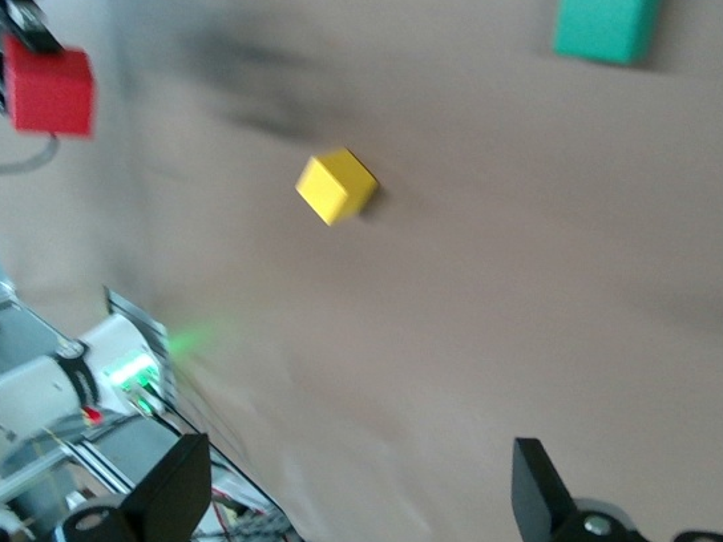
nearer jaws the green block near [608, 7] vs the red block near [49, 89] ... green block
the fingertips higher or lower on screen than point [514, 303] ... lower
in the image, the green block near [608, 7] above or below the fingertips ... above
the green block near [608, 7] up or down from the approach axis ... up
